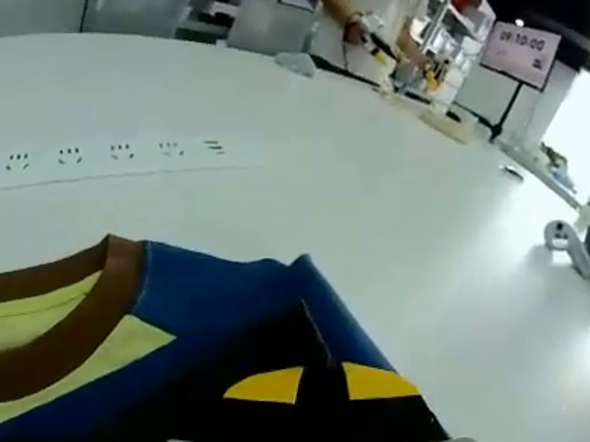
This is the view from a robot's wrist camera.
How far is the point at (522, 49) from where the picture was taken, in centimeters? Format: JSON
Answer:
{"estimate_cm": 129.8}
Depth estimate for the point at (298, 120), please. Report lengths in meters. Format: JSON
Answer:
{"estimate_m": 0.415}
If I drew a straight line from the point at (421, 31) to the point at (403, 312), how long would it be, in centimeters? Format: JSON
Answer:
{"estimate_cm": 355.3}
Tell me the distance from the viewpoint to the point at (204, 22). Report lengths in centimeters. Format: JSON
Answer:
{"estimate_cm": 173.8}
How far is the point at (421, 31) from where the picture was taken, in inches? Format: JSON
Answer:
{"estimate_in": 109.8}
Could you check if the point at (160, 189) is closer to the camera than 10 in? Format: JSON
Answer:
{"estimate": true}
